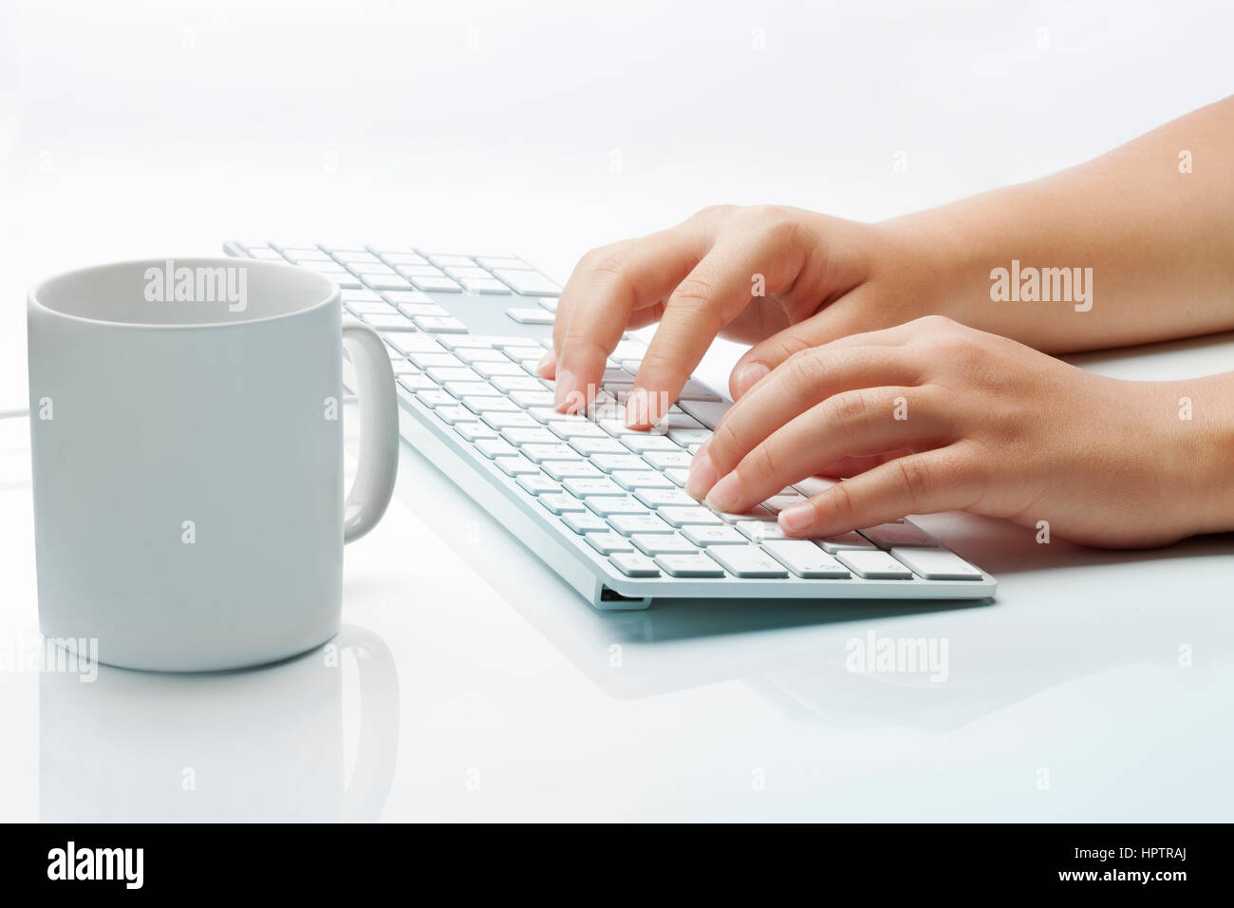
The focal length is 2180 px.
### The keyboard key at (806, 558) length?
around 25 mm

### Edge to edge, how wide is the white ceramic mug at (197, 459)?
92 mm or so.

